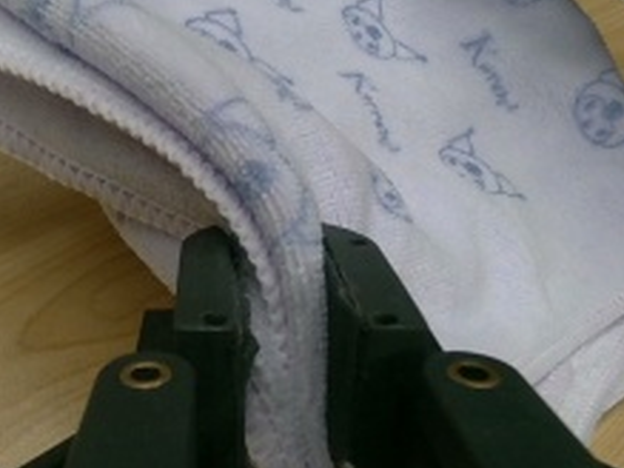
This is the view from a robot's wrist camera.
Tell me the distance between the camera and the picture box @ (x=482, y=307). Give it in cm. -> Not visible.
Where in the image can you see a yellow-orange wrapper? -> Not visible.
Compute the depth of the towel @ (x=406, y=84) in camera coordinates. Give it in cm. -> 19.3 centimetres.
